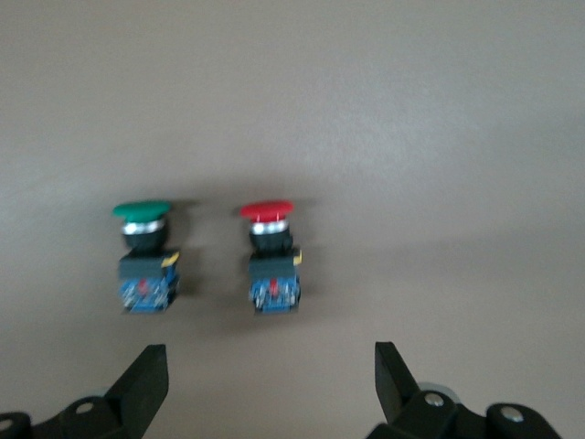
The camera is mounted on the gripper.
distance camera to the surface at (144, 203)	10.4 inches
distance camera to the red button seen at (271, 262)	10.0 inches
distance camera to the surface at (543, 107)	10.4 inches
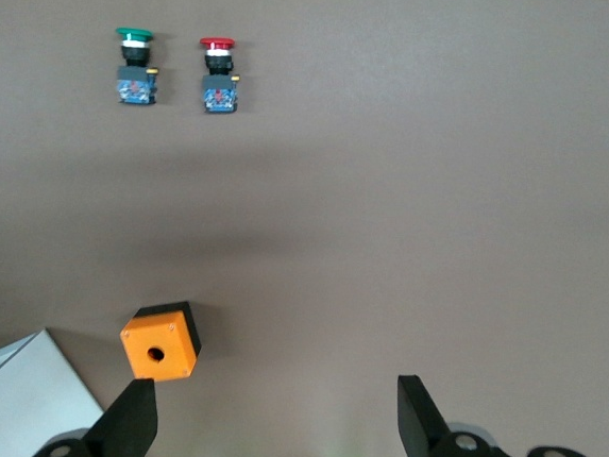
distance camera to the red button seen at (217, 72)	18.1 inches
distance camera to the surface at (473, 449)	3.9 inches
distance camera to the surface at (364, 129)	19.6 inches
